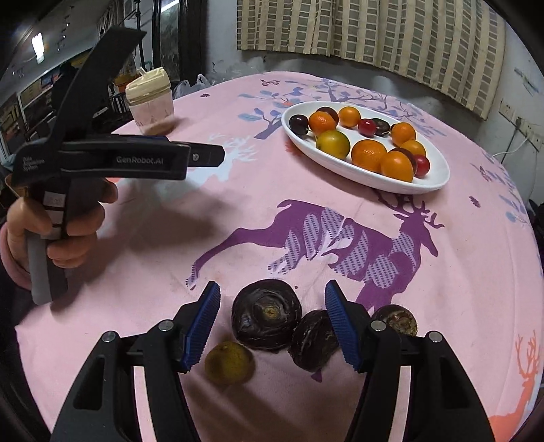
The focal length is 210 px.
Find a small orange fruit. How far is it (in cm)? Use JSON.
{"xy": [320, 121], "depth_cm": 24.1}
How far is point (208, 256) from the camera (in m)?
0.163
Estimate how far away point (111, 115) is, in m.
2.123
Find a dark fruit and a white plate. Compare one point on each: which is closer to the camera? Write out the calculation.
Dark fruit: at (267, 310), depth ≈ 11.5 cm
White plate: at (437, 177), depth ≈ 20.9 cm
Comparison: 11.5 < 20.9
Closer: dark fruit
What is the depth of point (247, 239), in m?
0.173
